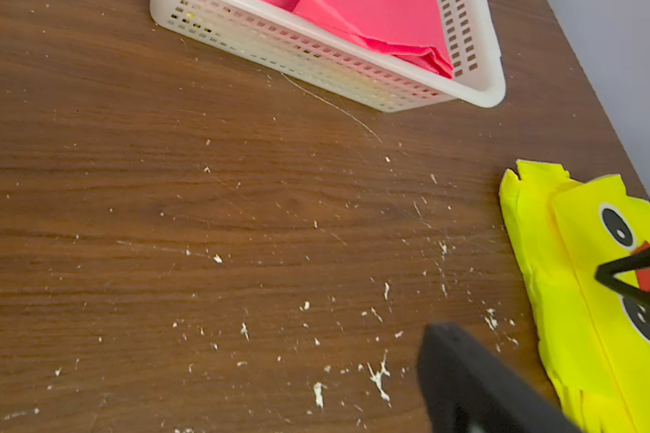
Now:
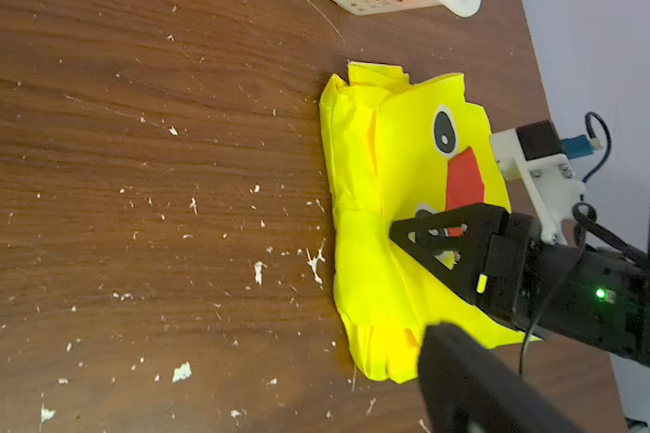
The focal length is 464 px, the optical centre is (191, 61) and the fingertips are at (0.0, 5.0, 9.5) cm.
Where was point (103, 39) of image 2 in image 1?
[146, 183]
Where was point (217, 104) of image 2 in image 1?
[258, 225]
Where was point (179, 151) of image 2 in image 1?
[225, 277]
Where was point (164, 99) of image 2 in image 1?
[206, 229]
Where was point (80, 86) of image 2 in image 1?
[129, 229]
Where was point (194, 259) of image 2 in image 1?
[251, 387]
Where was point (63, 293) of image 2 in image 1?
out of view
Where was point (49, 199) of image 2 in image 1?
[109, 342]
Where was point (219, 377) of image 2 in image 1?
out of view
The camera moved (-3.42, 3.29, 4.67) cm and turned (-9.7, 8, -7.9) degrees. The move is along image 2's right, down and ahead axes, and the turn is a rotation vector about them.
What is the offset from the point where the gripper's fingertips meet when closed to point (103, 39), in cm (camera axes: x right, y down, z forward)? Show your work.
Match in image 1: (146, 183)
Lens distortion: small, but non-square pixels can throw off triangulation
Depth by eye ≈ 32.0 cm
Right of the camera = (x - centre x) · depth / focal length = (103 - 191) · 32.0 / 464 = -6.1 cm
Down from the camera = (y - centre y) · depth / focal length = (39 - 61) · 32.0 / 464 = -1.5 cm
From the fingertips = (right, down, depth) - fingertips = (-6.1, -1.5, 32.0) - (0.0, 5.0, 9.5) = (-6.1, -6.5, 22.5) cm
Between the fingers? no
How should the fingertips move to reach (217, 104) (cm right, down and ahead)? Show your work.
Match in image 1: (258, 225)
Lens distortion: small
Without the rotation = (258, 225) rotated by (9.7, -8, 7.9) degrees = (175, 143)
Shift in x = 175 - 217 = -42 px
Pixels from centre = 175 - 191 = -16 px
Depth = (focal length · move right - pixels from centre · move ahead) / shift = (464 · (-3.42) - (-16) · 4.67) / (-42) = (-1586.88 - (-74.72)) / (-42) = -1512.16 / (-42) = 36.0 cm
Right of the camera ≈ 2.0 cm
Down from the camera ≈ 3.1 cm
From the fingertips = (right, down, depth) - fingertips = (2.0, 3.1, 36.0) - (0.0, 5.0, 9.5) = (2.0, -1.9, 26.5) cm
Between the fingers? no
